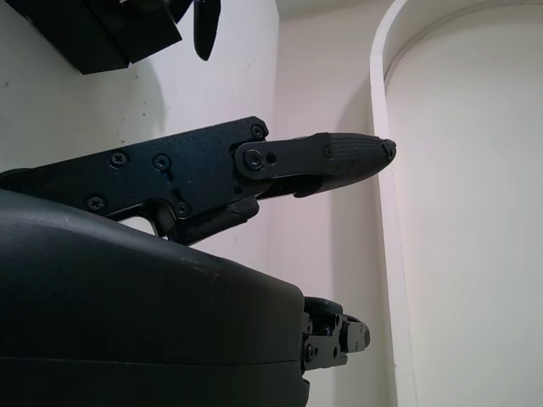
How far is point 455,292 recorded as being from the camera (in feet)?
2.428

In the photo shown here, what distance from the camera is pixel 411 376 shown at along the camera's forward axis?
576 millimetres

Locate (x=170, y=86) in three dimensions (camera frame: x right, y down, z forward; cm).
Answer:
(-11.5, -12.6, 35.5)

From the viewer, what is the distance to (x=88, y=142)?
0.794ft

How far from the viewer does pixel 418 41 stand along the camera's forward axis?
106.1 centimetres

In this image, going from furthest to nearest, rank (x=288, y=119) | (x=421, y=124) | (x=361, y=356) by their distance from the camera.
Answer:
(x=288, y=119) > (x=421, y=124) > (x=361, y=356)

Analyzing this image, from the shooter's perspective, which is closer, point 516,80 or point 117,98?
point 117,98

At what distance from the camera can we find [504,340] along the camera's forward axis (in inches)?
26.67

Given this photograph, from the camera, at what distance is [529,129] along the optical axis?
2.742 feet

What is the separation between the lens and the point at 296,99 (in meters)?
1.157

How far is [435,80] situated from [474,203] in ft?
1.334

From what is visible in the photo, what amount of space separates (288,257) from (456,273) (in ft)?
1.421

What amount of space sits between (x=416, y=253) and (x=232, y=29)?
0.632 metres

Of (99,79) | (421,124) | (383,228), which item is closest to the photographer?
(99,79)

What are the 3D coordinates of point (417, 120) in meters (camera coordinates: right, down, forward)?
(0.396, -0.239, 0.950)

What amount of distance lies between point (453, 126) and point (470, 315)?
0.494m

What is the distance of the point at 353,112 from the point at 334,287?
559 mm

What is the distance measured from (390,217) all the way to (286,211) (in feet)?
1.282

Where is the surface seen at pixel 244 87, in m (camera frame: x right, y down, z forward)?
(-0.061, -0.211, 0.603)

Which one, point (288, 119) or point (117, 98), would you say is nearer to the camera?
point (117, 98)

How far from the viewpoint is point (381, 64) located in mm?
871

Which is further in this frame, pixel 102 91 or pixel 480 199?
pixel 480 199

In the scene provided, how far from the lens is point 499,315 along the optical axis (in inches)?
27.45
